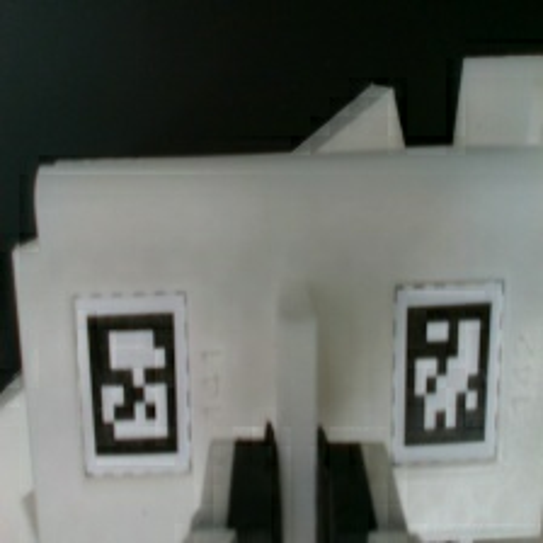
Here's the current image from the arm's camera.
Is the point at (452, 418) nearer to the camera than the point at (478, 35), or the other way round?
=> point at (452, 418)
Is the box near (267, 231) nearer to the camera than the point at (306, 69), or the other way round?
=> box near (267, 231)
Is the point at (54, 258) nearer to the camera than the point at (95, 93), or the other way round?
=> point at (54, 258)
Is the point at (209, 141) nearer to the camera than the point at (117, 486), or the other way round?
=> point at (117, 486)
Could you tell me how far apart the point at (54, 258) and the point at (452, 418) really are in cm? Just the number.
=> 9.2
